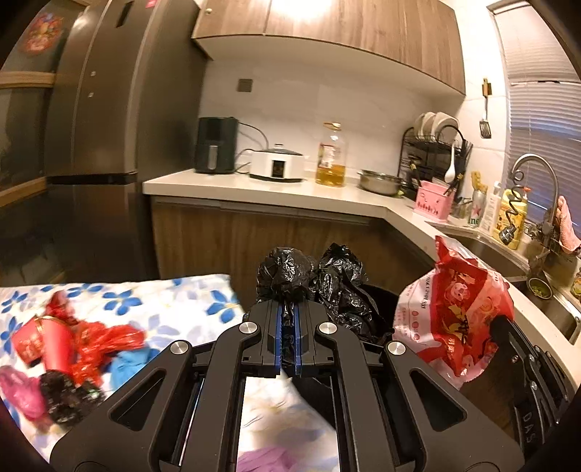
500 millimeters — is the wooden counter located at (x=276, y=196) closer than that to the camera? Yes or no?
no
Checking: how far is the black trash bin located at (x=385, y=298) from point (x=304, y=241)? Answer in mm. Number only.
489
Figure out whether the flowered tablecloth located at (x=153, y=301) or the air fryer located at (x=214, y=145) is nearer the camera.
flowered tablecloth
